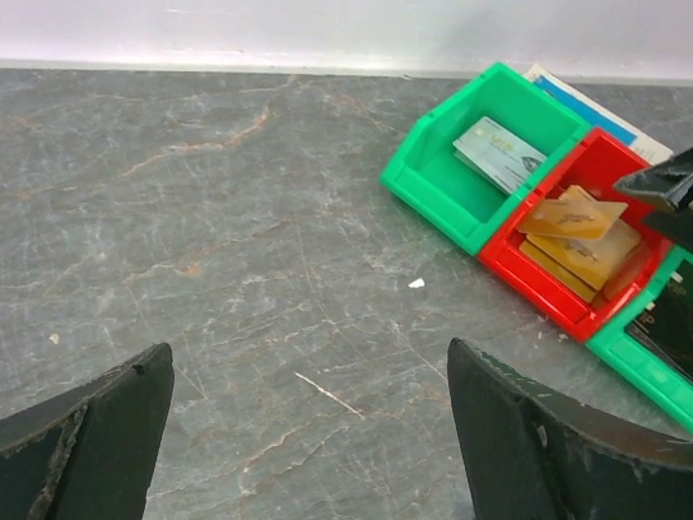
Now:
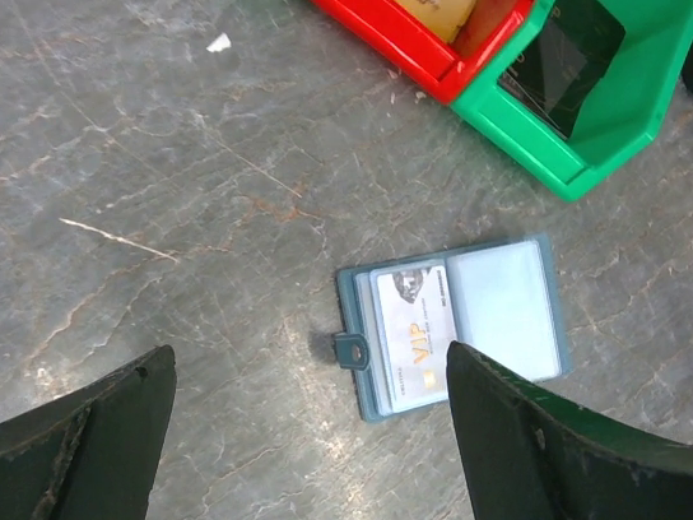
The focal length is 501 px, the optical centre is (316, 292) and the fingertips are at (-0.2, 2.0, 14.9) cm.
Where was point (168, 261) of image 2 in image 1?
[356, 417]
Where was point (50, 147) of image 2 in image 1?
[299, 327]
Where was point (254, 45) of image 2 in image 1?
[440, 287]
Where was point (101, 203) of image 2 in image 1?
[321, 367]
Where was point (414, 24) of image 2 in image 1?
[557, 285]
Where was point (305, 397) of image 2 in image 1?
out of view
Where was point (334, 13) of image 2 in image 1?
[498, 272]
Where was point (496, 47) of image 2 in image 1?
[621, 306]
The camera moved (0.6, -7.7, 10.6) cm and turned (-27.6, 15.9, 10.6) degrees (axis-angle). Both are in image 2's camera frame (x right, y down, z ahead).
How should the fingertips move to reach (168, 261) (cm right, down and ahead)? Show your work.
Same point in image 1: (356, 417)
Lens distortion: small
With the camera's turn undone = (356, 417) rotated by (27.6, -15.9, -10.6) degrees = (213, 174)
Shift in y = 174 - 261 = -87 px
Pixels from centre = 174 - 292 = -118 px
Depth = (focal length × move down - pixels from centre × move ahead) / shift = (501 × (-7.7) - (-118) × 10.6) / (-87) = (-3857.7 - (-1250.8)) / (-87) = -2606.9 / (-87) = 30.0 cm
Right of the camera = (x - centre x) × depth / focal length = (168 - 316) × 30.0 / 501 = -8.9 cm
Down from the camera = (y - centre y) × depth / focal length = (261 - 292) × 30.0 / 501 = -1.9 cm
From the fingertips = (right, down, depth) - fingertips = (-8.9, -1.9, 30.0) - (-0.2, 2.0, 14.9) = (-8.7, -3.9, 15.1) cm
Would closing now pinch that exact spot? no
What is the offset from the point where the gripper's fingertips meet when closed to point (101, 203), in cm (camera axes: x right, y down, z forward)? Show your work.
Same point in image 1: (321, 367)
Lens distortion: small
With the camera's turn undone = (321, 367) rotated by (27.6, -15.9, -10.6) degrees = (165, 128)
Shift in y = 128 - 203 = -75 px
Pixels from centre = 128 - 292 = -164 px
Depth = (focal length × move down - pixels from centre × move ahead) / shift = (501 × (-7.7) - (-164) × 10.6) / (-75) = (-3857.7 - (-1738.4)) / (-75) = -2119.3 / (-75) = 28.3 cm
Right of the camera = (x - centre x) × depth / focal length = (101 - 316) × 28.3 / 501 = -12.1 cm
Down from the camera = (y - centre y) × depth / focal length = (203 - 292) × 28.3 / 501 = -5.0 cm
From the fingertips = (right, down, depth) - fingertips = (-12.1, -5.0, 28.3) - (-0.2, 2.0, 14.9) = (-11.9, -7.0, 13.4) cm
Would closing now pinch that exact spot? no
